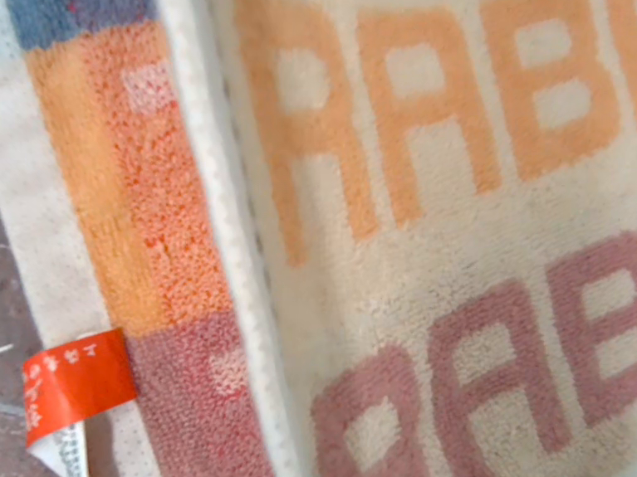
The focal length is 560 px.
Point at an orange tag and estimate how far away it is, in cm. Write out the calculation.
Pixel: (76, 377)
Endpoints: (55, 347), (87, 418)
Size in pixels = sqrt((87 - 55)**2 + (418 - 347)**2) = 78 px
True size ~ 1.5 cm
Distance = focal length * true size / size in pixels = 560 * 1.5 / 78 = 10.8 cm
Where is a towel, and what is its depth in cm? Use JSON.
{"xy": [553, 74], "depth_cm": 14.9}
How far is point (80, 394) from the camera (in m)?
0.117
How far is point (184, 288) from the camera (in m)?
0.127
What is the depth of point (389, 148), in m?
0.136
